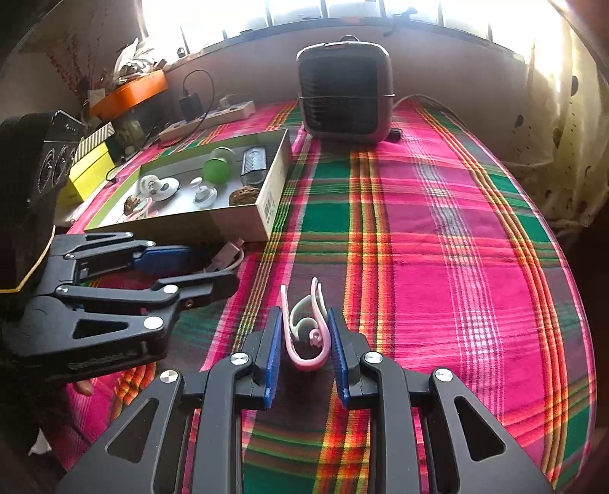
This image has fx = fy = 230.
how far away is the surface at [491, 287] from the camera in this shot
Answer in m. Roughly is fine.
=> Approx. 0.12 meters
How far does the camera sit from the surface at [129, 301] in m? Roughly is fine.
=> Approx. 0.08 meters
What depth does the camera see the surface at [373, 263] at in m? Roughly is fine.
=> Approx. 0.15 meters
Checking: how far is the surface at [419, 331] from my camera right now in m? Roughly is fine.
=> Approx. 0.11 meters
